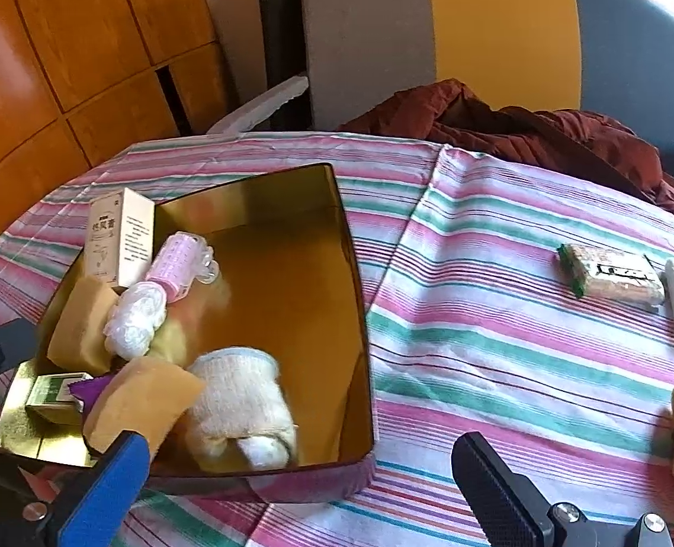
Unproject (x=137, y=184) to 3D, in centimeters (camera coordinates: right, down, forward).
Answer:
(-33.7, -16.6, 55.4)

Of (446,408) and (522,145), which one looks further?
(522,145)

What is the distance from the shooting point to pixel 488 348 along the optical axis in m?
0.225

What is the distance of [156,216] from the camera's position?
1.161 feet

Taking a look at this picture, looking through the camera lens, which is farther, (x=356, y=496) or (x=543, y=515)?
(x=356, y=496)

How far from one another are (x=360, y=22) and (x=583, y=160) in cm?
70.8

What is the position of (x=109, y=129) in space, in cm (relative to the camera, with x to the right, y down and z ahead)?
(-66.7, -46.8, 89.5)

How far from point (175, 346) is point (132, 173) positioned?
50.1 centimetres

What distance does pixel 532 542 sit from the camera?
0.055 meters

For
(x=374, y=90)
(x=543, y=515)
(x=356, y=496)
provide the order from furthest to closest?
(x=374, y=90)
(x=356, y=496)
(x=543, y=515)

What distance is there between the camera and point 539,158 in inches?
18.32

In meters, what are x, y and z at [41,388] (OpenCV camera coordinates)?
(-0.233, 0.083, 0.208)

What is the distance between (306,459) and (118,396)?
0.111 m

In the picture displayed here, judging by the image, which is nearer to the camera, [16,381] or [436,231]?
[16,381]

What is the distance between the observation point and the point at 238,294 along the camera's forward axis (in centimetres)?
29.8

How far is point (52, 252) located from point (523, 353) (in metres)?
0.631

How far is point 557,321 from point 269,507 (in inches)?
9.14

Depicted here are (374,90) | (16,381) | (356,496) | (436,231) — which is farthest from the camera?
(374,90)

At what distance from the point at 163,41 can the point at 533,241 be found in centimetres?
129.6

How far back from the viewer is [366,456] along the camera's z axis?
13.6 centimetres

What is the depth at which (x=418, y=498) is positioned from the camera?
161 millimetres

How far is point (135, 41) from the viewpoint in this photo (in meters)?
0.882

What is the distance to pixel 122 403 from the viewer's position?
0.134m
